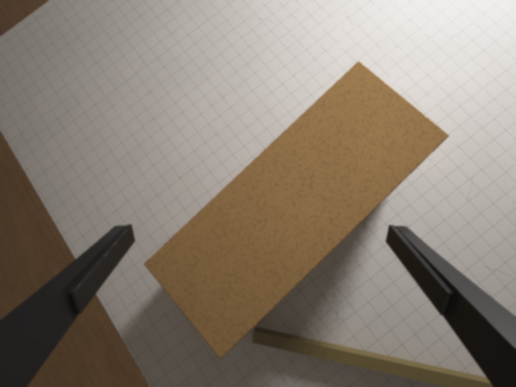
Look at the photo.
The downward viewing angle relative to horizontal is 79 deg.
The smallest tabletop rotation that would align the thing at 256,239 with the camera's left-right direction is 43 deg.
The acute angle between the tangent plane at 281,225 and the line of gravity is 90 deg.
